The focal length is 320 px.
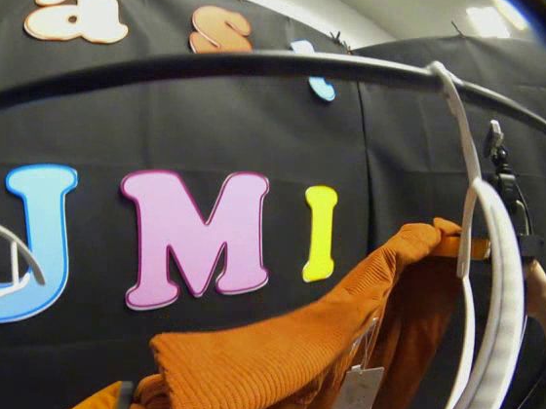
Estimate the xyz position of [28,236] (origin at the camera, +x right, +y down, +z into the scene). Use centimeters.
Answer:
(-36.2, 4.9, 36.0)

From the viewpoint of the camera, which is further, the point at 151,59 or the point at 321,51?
the point at 321,51

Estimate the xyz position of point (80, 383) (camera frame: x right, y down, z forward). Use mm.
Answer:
(-312, 372, 393)

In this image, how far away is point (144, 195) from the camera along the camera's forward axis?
527mm

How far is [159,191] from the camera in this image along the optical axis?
55.0 centimetres

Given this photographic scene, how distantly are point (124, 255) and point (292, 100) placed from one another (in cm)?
65.9

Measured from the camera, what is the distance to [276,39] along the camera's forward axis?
2.864 feet

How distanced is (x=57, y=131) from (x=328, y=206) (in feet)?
2.427

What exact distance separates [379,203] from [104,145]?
0.953 meters

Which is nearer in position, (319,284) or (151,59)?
(151,59)

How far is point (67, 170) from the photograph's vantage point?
1.392 ft

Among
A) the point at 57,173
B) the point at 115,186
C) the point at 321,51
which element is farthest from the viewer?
the point at 321,51

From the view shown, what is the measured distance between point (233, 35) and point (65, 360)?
0.958 m

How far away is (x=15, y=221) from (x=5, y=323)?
0.650 feet

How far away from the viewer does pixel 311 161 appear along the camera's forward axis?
2.890ft

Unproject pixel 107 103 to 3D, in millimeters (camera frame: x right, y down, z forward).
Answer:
(-287, -226, 498)

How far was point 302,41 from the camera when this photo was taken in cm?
97.4

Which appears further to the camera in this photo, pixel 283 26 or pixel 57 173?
pixel 283 26

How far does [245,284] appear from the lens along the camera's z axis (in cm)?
68.4

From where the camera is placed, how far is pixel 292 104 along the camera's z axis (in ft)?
2.808

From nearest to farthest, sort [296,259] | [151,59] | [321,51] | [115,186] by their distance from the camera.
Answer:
[151,59]
[115,186]
[296,259]
[321,51]

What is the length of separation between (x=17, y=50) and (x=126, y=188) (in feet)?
1.292

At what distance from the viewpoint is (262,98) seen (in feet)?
2.563
